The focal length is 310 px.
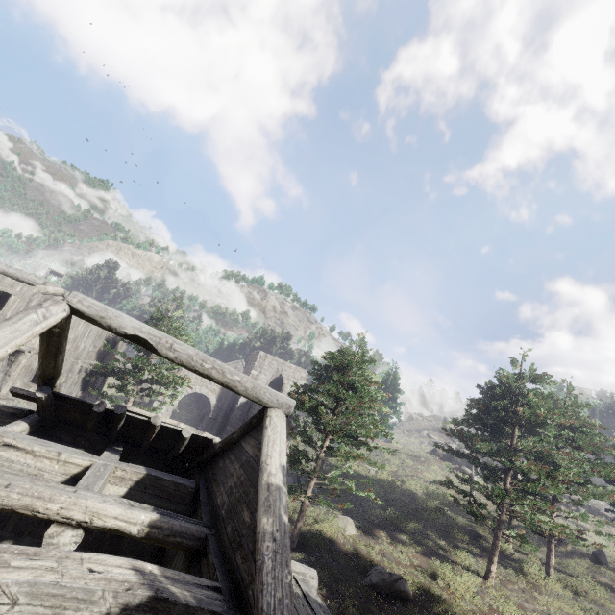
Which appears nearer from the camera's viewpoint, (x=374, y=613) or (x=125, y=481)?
(x=125, y=481)

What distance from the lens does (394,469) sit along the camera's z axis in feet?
107

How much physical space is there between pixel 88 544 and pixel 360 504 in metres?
16.8

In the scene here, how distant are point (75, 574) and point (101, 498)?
228 cm

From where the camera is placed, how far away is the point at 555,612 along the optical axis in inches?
561

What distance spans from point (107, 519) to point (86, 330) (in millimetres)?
14317

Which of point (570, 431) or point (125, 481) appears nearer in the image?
point (125, 481)

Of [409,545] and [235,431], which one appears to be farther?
[409,545]

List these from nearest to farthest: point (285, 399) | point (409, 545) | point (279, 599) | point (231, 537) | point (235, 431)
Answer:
point (279, 599) < point (231, 537) < point (285, 399) < point (235, 431) < point (409, 545)

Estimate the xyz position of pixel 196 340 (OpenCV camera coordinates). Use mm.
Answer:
(-26236, 7837, 72688)

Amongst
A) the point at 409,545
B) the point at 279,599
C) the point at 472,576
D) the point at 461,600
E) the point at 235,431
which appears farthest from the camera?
the point at 409,545

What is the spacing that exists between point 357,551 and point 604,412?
74643mm

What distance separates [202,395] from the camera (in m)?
46.9

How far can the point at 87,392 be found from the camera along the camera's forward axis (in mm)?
19938

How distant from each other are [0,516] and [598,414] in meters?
87.9

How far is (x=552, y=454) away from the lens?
53.5 ft

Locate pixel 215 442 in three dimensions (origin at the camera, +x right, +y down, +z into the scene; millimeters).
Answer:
(-2569, 3780, 8609)

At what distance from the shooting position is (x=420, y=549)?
16.8m

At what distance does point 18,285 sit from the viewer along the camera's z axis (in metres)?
14.0

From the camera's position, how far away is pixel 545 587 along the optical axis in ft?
55.0

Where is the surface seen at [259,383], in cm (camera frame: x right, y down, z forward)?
(-106, 170, 684)

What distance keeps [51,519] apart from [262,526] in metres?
3.72

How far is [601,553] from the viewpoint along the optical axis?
2148 centimetres
